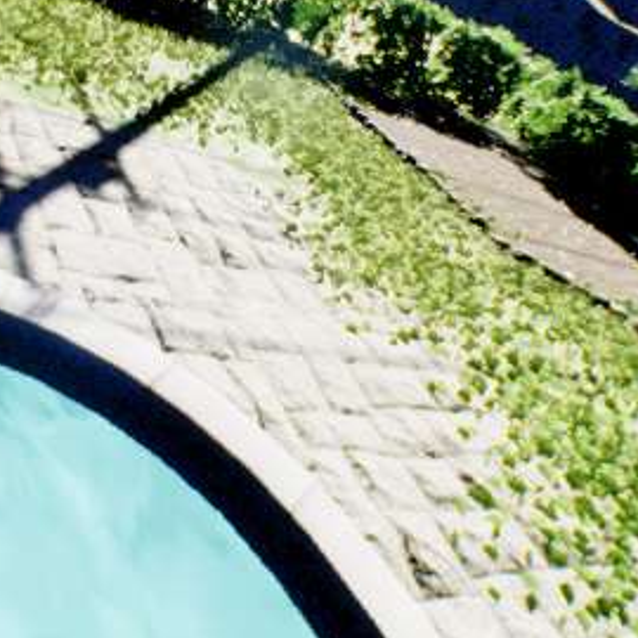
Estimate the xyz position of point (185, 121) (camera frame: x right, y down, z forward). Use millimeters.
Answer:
(-1385, -2057, 7561)

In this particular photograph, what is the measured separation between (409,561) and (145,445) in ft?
4.77

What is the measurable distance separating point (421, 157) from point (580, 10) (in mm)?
44897

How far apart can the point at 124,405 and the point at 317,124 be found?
21.6ft

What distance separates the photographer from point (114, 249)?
4914mm

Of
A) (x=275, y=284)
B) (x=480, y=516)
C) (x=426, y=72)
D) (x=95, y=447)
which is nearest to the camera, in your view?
(x=95, y=447)

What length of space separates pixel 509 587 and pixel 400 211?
4.77 metres

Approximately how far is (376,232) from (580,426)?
235cm

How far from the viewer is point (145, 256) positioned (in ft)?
16.6

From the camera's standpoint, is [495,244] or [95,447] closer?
[95,447]

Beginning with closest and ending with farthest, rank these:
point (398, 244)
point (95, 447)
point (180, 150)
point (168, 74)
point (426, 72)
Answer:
point (95, 447) < point (180, 150) < point (398, 244) < point (168, 74) < point (426, 72)

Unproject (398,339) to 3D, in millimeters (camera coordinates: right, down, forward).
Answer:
(566, 97, 6162)

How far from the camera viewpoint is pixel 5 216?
4.51 metres

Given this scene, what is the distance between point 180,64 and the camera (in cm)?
913

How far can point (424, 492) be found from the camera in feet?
15.6

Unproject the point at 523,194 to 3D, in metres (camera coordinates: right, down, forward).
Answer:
(3.27, -2.13, 12.96)

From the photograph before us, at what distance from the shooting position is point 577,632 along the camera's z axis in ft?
15.0

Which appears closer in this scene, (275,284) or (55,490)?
(55,490)

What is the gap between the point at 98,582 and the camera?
4.71 m

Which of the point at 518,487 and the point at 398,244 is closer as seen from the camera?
the point at 518,487

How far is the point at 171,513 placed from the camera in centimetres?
436

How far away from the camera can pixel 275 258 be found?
612 cm

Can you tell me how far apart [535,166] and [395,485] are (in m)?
12.5
